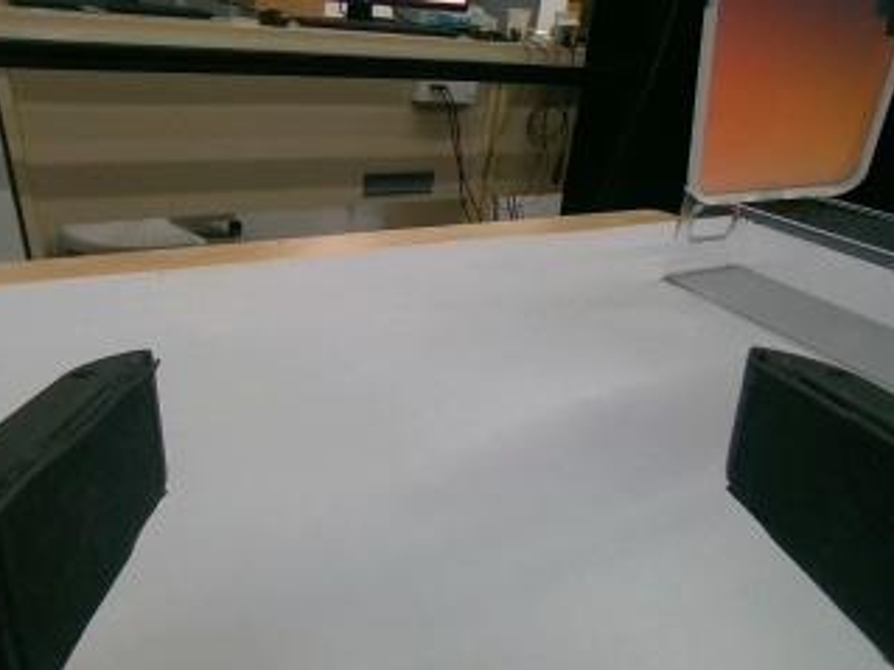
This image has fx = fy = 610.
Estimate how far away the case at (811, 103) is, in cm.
25.9
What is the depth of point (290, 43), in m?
1.33
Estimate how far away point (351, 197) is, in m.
1.61
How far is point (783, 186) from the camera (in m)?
0.29
